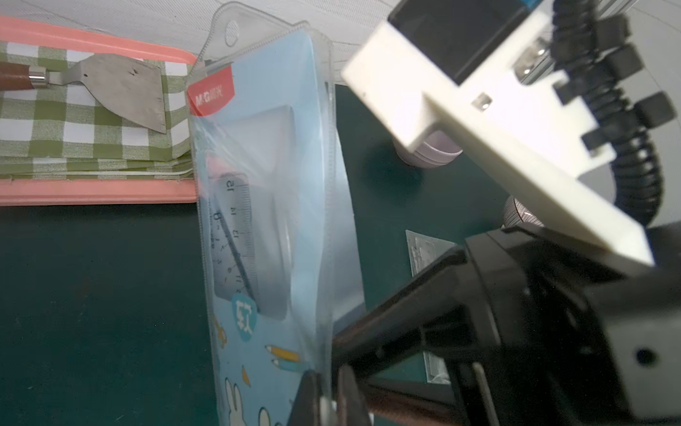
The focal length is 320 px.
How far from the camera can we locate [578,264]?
8.7 centimetres

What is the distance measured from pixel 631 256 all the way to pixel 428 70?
6.5cm

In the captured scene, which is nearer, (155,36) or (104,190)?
(104,190)

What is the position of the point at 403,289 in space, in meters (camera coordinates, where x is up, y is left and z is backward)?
(-0.024, -0.021, -0.111)

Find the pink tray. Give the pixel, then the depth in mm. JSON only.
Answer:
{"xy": [16, 193], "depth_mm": 253}

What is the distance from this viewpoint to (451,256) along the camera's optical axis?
11.0 cm

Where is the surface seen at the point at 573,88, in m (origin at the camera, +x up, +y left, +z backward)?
(0.031, -0.062, -0.089)

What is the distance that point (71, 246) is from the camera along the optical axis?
25.9cm

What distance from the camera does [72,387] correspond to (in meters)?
0.218

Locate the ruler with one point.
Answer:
[233,230]

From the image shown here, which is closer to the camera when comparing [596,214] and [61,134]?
[596,214]

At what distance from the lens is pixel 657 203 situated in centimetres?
9.3

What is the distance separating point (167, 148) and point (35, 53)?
0.516ft

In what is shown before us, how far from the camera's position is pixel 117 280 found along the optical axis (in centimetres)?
26.1

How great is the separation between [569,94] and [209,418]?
286mm

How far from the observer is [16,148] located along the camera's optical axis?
26.7 centimetres

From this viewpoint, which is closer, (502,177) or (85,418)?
(502,177)

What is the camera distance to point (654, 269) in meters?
0.074

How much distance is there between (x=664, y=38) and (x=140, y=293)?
809 millimetres
